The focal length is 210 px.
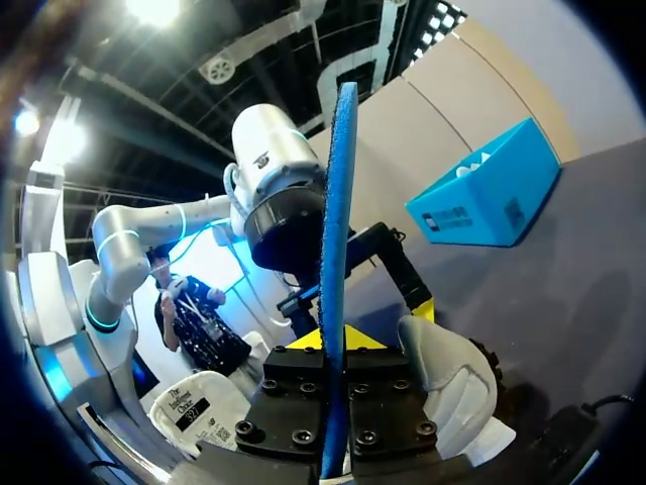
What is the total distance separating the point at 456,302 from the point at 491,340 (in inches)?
4.34

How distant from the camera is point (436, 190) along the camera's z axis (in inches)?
15.26

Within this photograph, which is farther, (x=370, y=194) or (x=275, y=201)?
(x=370, y=194)

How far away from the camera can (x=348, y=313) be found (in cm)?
58.5

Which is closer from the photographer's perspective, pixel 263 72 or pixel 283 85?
pixel 263 72

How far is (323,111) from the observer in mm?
4882

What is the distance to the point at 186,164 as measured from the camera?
3763mm

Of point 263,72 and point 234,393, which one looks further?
point 263,72

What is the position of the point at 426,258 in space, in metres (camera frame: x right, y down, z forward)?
(0.239, 0.026, 0.534)

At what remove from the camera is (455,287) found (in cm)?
31.3

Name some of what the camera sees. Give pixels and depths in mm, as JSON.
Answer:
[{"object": "insole", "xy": [336, 232], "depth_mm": 81}, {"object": "shoe", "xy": [450, 380], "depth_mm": 75}]

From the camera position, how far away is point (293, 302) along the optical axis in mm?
198

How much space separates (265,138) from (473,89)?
2.10 m

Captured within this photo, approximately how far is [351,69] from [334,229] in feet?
19.22

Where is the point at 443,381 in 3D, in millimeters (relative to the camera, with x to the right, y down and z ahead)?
(50, 62, 76)

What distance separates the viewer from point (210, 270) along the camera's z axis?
164.4 cm

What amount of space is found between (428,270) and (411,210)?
7.95 inches

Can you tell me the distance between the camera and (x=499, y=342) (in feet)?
0.51
